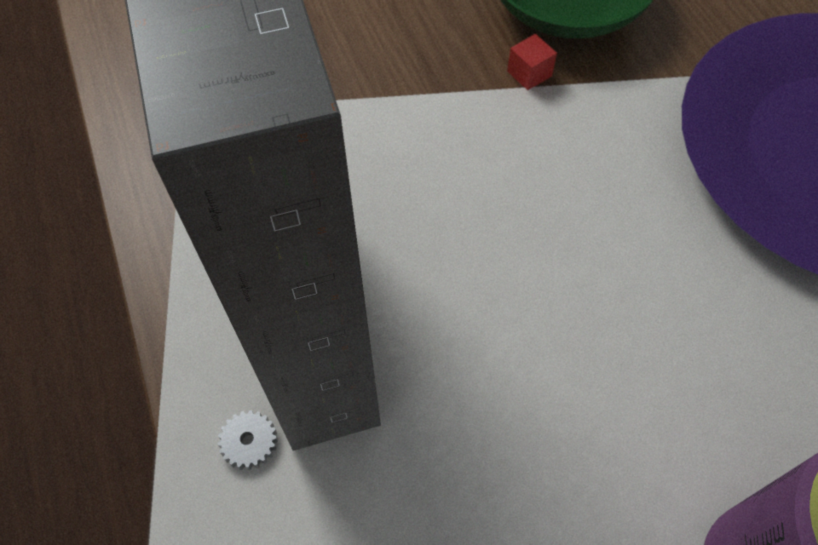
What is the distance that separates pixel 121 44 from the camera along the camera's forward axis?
2.119ft

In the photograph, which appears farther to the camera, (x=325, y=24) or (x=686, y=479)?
(x=325, y=24)

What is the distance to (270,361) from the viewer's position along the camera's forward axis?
359 mm

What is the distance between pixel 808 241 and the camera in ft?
1.742

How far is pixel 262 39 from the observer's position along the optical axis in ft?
0.802

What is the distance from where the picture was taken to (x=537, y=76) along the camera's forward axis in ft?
1.994

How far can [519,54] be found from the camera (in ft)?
1.968

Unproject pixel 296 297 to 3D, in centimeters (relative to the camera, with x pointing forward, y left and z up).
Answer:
(31.5, 4.6, -1.0)

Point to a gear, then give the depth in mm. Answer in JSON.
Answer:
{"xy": [253, 450], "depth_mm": 469}

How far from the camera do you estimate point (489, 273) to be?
535 mm

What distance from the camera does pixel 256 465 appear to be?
18.32 inches

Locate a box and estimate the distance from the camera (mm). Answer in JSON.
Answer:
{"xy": [263, 197], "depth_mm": 253}

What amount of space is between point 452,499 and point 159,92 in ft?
1.020

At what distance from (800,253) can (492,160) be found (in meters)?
0.220

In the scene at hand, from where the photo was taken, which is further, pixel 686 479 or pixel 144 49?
pixel 686 479

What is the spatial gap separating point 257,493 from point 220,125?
29.5 centimetres

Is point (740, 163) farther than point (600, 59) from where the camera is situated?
No

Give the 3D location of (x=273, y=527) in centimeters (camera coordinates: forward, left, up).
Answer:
(45.4, 7.9, -14.8)

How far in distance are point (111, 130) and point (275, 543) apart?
34.2cm
